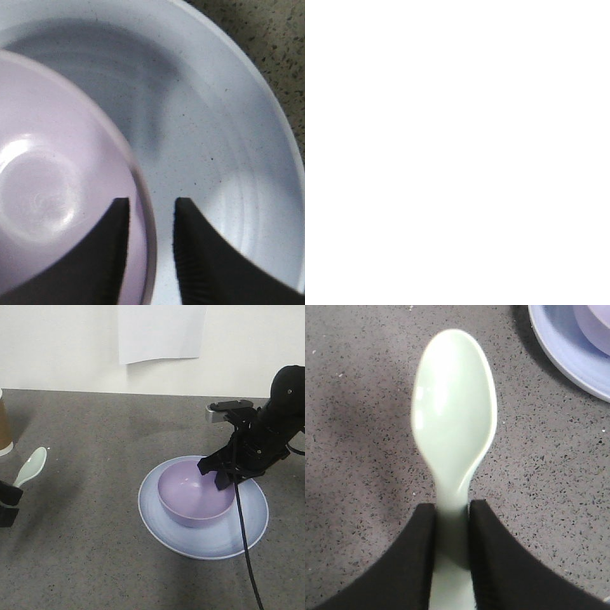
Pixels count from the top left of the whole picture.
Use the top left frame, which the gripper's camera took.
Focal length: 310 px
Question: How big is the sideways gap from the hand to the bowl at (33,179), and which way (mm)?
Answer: 62 millimetres to the left.

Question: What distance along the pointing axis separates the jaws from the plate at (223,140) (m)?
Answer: 0.035 metres.

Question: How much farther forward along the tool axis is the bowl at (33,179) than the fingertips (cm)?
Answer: 4.5 centimetres.

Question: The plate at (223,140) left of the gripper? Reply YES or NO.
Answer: NO.

